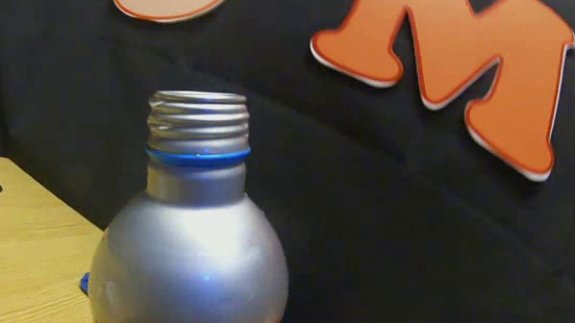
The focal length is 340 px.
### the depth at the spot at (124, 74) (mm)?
426 millimetres

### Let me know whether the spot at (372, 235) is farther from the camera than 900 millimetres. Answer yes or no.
no

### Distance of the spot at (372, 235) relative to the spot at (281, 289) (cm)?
31.0 centimetres

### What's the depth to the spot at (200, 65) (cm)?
41.1 centimetres

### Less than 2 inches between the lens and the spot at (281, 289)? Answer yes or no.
no

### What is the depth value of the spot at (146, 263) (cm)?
7.3 centimetres

